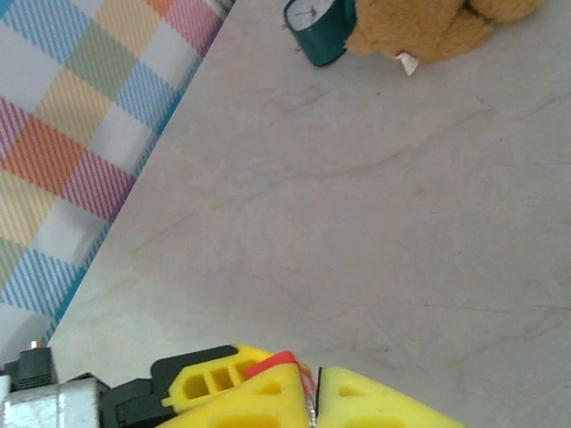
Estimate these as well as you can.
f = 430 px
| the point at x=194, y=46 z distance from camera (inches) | 32.0 |
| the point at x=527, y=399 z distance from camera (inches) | 10.3 |
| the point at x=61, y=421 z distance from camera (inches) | 4.5 |
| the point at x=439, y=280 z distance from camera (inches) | 13.0 |
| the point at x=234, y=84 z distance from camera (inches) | 26.0 |
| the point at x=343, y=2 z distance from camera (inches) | 19.9 |
